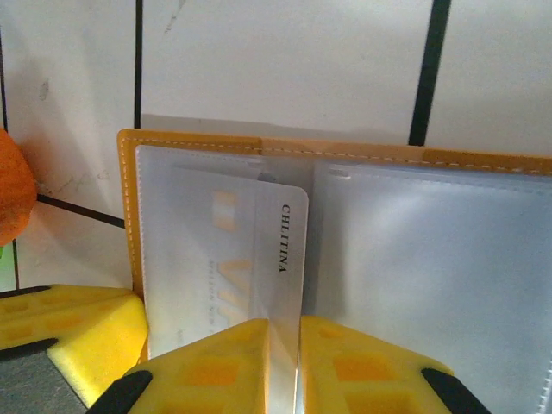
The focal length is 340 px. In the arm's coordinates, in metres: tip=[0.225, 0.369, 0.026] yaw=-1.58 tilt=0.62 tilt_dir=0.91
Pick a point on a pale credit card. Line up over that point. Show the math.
Pale credit card: pixel (260, 250)
Where the gripper would land: (294, 326)
Error right in the image: about -0.010 m
Error up in the image: about 0.022 m
Image right, in the arm's axes = (cos(yaw), sin(yaw)) = (cos(-1.58), sin(-1.58)) = (-0.009, -1.000)
Image up, in the arm's axes = (-sin(yaw), cos(yaw)) = (1.000, -0.009)
Move = error right * image right + error up * image up = -0.010 * (-0.009, -1.000) + 0.022 * (1.000, -0.009) = (0.022, 0.010) m
Target = tip + move = (0.225, 0.369) + (0.022, 0.010) = (0.247, 0.379) m
Length of the move = sqrt(0.022^2 + 0.010^2) = 0.024 m
Already lined up (within 0.02 m)? 0.024 >= 0.02, so no
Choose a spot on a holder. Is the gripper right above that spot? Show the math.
Holder: pixel (216, 142)
Where the gripper would land: (294, 326)
Error right in the image: about -0.027 m
Error up in the image: about 0.054 m
Image right, in the arm's axes = (cos(yaw), sin(yaw)) = (cos(-1.58), sin(-1.58)) = (-0.009, -1.000)
Image up, in the arm's axes = (-sin(yaw), cos(yaw)) = (1.000, -0.009)
Move = error right * image right + error up * image up = -0.027 * (-0.009, -1.000) + 0.054 * (1.000, -0.009) = (0.054, 0.027) m
Target = tip + move = (0.225, 0.369) + (0.054, 0.027) = (0.279, 0.396) m
Length of the move = sqrt(0.054^2 + 0.027^2) = 0.060 m
Lined up (within 0.02 m)? 0.060 >= 0.02, so no
